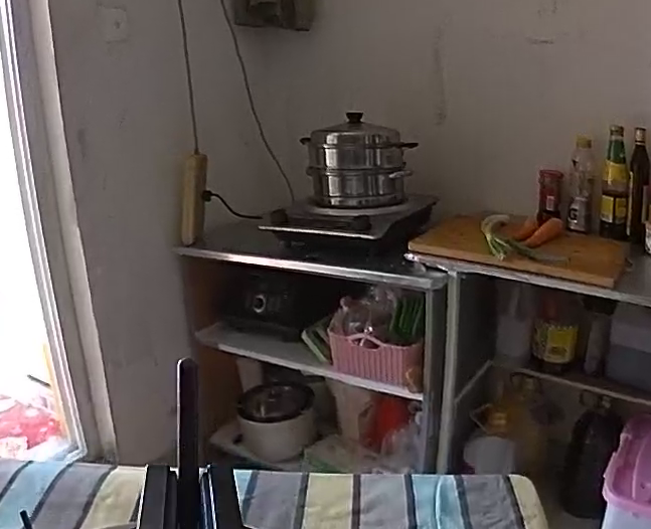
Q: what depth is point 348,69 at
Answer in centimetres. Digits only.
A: 174.7
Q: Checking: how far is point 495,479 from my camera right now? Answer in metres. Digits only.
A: 0.581
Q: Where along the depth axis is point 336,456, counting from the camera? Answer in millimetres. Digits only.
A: 1649
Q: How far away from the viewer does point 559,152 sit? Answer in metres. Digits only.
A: 1.488
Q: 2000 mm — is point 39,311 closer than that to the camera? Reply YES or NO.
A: YES
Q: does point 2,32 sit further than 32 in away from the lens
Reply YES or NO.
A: YES
